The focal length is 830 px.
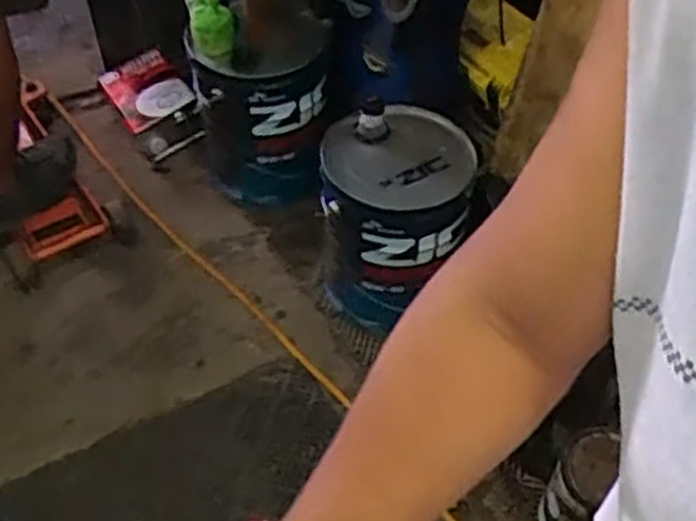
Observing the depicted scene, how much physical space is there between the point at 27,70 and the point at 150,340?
32.01 inches

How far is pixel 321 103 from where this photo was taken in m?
1.810

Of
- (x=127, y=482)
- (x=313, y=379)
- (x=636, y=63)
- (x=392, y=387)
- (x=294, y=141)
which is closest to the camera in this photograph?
(x=636, y=63)

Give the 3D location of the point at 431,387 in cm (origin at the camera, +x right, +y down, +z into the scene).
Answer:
(4.4, 6.6, 42.7)

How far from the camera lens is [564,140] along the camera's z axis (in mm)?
352

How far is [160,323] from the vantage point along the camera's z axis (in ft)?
5.793

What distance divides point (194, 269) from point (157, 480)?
20.35 inches

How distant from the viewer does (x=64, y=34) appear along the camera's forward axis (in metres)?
2.156

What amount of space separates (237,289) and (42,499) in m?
0.595

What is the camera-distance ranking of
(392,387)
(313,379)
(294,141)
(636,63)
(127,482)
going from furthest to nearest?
(294,141) → (313,379) → (127,482) → (392,387) → (636,63)

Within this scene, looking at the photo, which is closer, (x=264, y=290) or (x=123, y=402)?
(x=123, y=402)

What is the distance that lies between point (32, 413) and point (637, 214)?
149.8cm

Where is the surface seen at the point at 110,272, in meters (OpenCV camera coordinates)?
(-0.500, 0.029, 1.824)

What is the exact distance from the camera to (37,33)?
210.5 centimetres

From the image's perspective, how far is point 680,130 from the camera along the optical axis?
273mm

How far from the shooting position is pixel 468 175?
1.536 meters

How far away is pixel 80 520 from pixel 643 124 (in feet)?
4.473

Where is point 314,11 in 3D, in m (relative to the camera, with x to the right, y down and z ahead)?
(-0.064, -0.511, 1.757)

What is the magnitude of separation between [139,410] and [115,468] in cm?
12.4

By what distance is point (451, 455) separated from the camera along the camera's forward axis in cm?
43.9

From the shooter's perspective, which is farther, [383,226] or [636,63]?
[383,226]

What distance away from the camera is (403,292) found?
161.6cm

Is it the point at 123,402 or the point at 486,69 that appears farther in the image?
the point at 486,69
